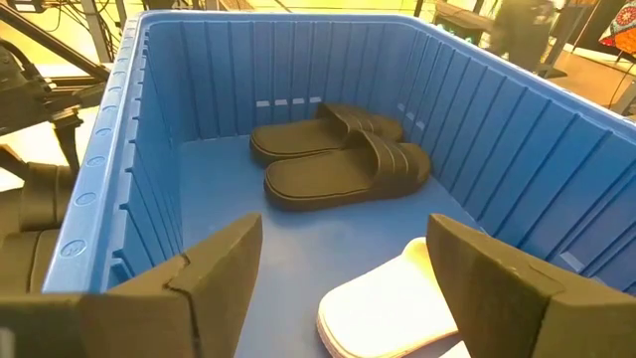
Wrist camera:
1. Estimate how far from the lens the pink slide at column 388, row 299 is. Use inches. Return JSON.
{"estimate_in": 13}
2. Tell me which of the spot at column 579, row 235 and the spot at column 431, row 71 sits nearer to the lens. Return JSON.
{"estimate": "spot at column 579, row 235"}
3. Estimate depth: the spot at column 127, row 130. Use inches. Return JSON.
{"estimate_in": 9}
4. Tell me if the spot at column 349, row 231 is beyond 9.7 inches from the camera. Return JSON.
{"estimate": true}
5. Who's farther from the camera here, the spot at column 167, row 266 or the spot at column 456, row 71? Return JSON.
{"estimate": "spot at column 456, row 71"}
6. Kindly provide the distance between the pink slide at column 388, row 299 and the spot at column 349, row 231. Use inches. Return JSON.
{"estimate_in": 5}
